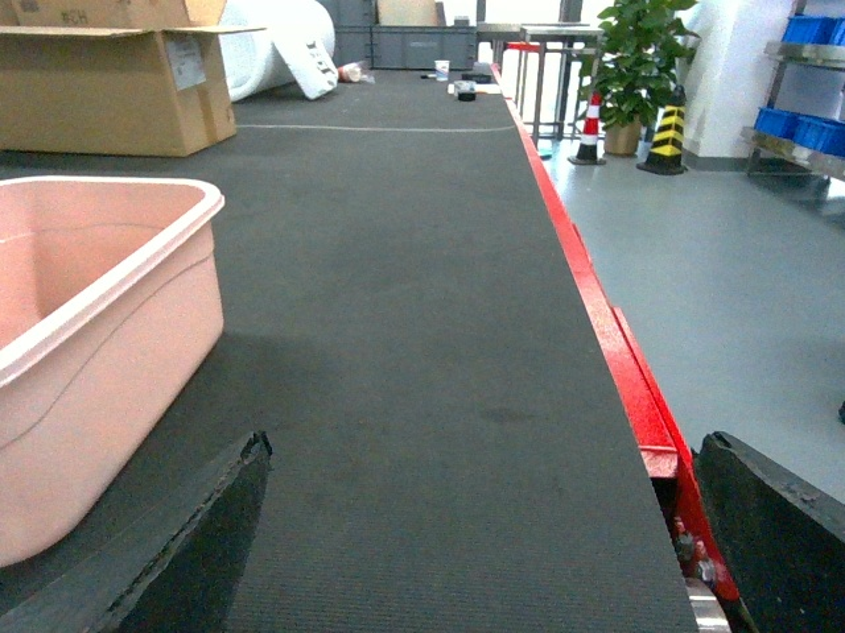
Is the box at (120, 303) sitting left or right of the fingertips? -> Left.
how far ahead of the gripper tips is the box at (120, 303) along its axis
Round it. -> 21 centimeters.
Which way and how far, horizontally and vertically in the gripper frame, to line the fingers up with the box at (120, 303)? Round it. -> 21 centimeters to the left and 8 centimeters down.
